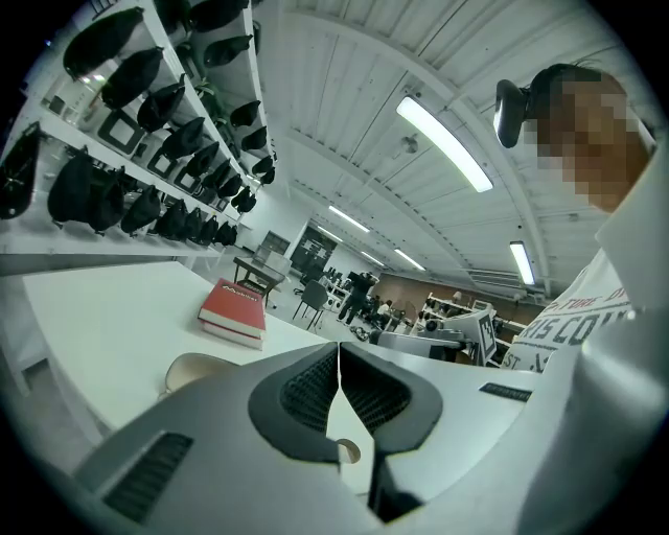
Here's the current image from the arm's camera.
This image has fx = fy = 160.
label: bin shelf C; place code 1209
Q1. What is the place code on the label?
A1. 1209

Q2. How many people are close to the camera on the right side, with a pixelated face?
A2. One

Q3. is the spot at x=204, y=281 further away than 0.4 meters from cam
Format: JSON
A3. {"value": true}

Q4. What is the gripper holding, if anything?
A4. Nothing that can be seen

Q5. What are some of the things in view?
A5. A white table, red books, chairs, shelves of dark objects, ceiling lights and several people.

Q6. For the book @ x=236, y=312 and the spot at x=450, y=253, which is farther from the camera? Format: JSON
A6. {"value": "spot at x=450, y=253"}

